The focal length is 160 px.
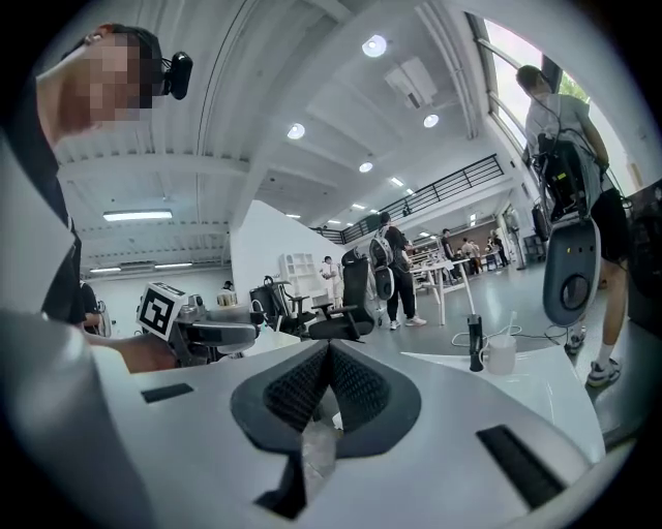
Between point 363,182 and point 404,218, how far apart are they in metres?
2.891

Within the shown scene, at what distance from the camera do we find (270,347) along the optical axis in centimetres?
100.6

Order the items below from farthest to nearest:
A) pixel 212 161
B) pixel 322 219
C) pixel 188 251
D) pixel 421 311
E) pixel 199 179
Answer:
pixel 322 219
pixel 188 251
pixel 421 311
pixel 199 179
pixel 212 161

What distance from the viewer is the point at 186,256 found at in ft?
12.484

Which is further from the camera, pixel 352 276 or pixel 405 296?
pixel 405 296

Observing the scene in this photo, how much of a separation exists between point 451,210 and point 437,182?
124.0 centimetres

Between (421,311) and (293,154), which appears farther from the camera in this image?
(293,154)

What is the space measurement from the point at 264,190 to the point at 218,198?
494.6cm

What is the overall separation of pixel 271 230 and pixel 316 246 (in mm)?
1619

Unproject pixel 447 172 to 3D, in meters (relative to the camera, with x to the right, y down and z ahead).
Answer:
(4.321, -3.354, 4.468)

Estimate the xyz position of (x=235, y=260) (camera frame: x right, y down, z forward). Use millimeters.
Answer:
(-1888, -37, 2827)

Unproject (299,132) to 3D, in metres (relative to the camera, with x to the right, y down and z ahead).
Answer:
(-0.881, -3.738, 3.668)

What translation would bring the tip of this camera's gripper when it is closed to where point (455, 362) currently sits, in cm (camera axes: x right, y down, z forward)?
(43.7, 28.9, 28.7)

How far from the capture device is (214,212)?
101.73 inches

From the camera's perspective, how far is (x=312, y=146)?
489.4cm

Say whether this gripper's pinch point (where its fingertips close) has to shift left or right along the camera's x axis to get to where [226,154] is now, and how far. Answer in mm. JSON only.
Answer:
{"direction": "left", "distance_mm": 1286}

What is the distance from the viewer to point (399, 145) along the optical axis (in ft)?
17.443

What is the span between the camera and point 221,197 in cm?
226.7

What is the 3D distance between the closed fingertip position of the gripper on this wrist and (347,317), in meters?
1.120

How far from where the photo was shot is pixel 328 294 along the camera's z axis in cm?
477.8

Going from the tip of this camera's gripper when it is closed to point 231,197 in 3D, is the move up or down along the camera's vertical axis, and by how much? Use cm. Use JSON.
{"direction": "up", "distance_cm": 119.5}

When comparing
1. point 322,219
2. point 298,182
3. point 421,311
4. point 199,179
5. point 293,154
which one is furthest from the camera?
point 322,219

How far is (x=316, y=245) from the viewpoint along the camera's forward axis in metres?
5.227

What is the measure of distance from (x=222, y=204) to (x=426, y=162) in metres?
7.008

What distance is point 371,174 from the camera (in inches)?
262.41

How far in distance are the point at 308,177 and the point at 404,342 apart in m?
6.920

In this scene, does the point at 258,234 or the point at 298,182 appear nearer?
the point at 258,234
